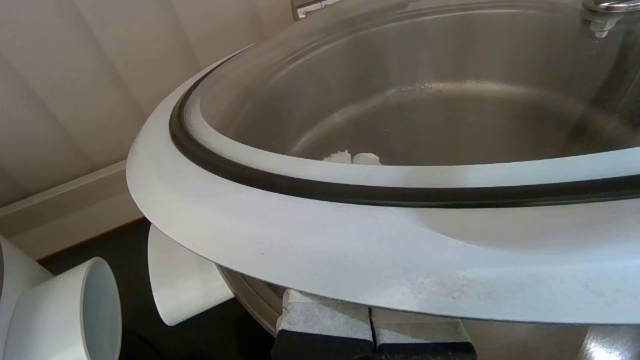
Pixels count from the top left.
> Does the point at x=68, y=41 or the point at x=22, y=313 sit farther from the camera?
point at x=68, y=41
> Does the point at x=22, y=184 or the point at x=180, y=282 sit farther from the camera?
point at x=22, y=184
> Does the point at x=28, y=336 or the point at x=75, y=20 sit farther from the camera?
point at x=75, y=20
> Q: distance between the point at x=180, y=282 and the point at x=22, y=313? Answer in cm. Just the number.
9.4
> Measure the point at x=75, y=20 to the point at x=95, y=125, straight line. Answer in cm. Just the number.
10.5
> In this picture, how far from the camera is the point at x=95, y=125? Answer in cm. Just the number.
39.7
> Distance between the point at x=22, y=184 and the point at x=68, y=41 please
Answer in cm. Just the number.
17.2
